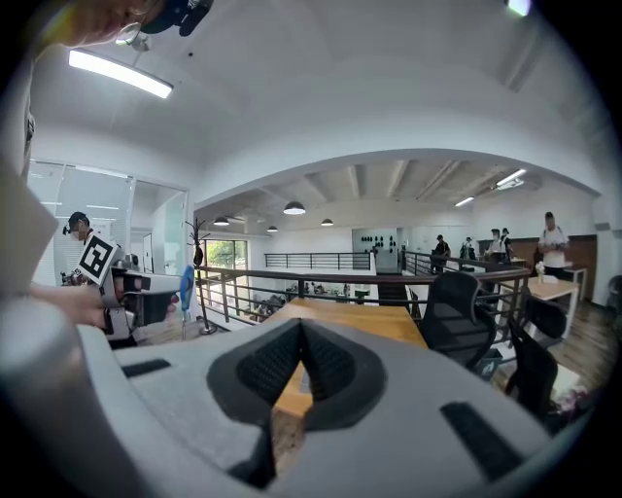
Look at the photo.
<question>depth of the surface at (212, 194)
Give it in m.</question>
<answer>2.08 metres.</answer>
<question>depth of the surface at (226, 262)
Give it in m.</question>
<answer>6.29 metres.</answer>
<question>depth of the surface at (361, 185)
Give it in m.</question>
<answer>4.88 metres.</answer>
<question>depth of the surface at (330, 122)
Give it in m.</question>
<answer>1.37 metres.</answer>
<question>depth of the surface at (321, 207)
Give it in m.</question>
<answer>6.48 metres.</answer>
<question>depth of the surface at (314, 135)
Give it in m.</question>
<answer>1.44 metres.</answer>
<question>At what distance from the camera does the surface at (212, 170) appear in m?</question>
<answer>2.14 metres.</answer>
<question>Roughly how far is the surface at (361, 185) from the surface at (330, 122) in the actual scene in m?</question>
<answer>4.01 metres.</answer>
